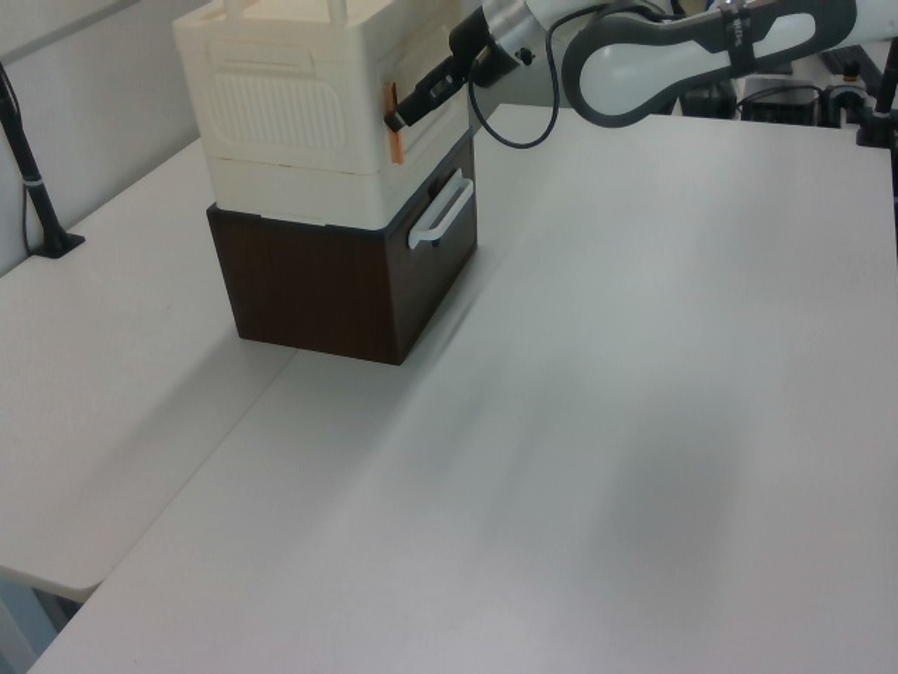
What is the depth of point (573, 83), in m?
0.823
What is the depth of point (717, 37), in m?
0.770
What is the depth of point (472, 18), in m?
0.924
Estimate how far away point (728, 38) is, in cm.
76.9
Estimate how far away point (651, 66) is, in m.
0.790
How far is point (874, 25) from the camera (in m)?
0.770
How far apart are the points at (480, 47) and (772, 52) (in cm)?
30.1
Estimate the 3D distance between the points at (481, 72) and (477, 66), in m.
0.008
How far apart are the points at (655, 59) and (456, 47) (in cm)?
24.0
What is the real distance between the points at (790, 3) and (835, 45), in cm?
6.4
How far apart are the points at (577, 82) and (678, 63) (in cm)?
9.4
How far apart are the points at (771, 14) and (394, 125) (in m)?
0.434
